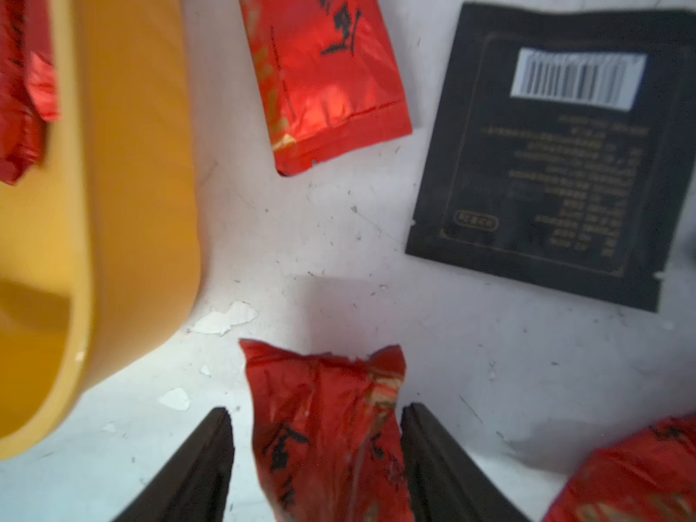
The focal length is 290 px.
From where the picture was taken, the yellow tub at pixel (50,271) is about 157 millimetres away.
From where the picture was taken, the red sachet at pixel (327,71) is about 109 millimetres away.
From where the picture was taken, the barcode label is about 98 millimetres away.
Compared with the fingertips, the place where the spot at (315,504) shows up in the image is lower.
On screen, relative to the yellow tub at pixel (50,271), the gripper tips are lower.
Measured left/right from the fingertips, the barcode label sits 90 millimetres to the right.
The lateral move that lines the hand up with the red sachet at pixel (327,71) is 3 millimetres to the right.
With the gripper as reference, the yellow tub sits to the left.
